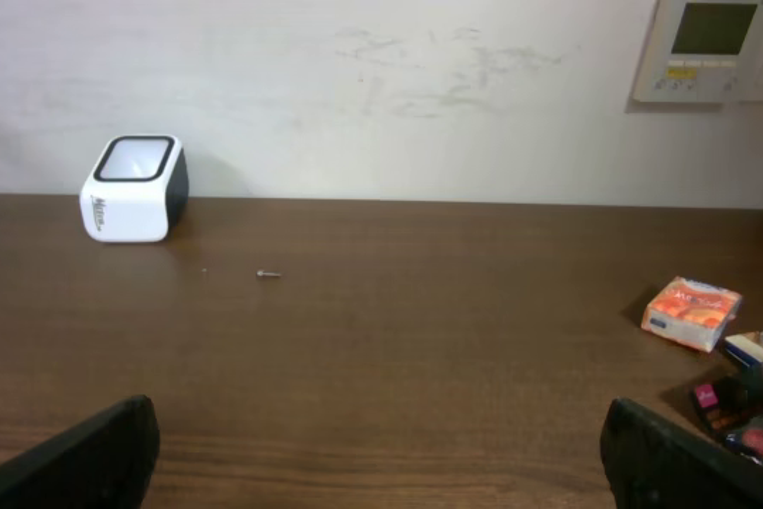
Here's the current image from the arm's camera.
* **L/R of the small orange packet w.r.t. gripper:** right
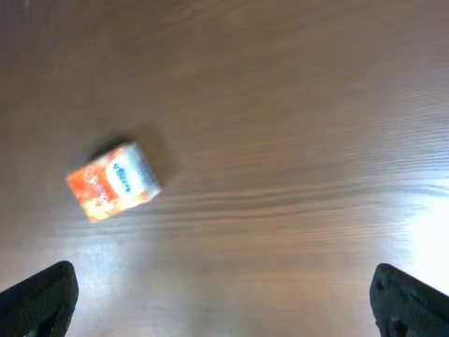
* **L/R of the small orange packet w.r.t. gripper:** left
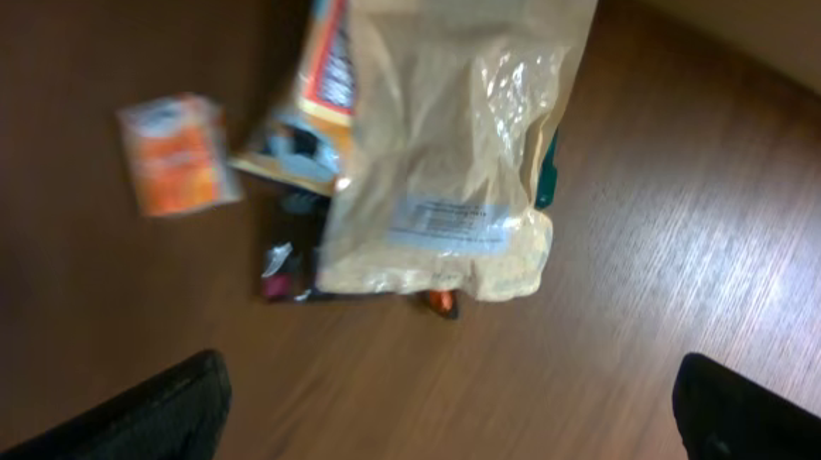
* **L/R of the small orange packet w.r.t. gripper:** left
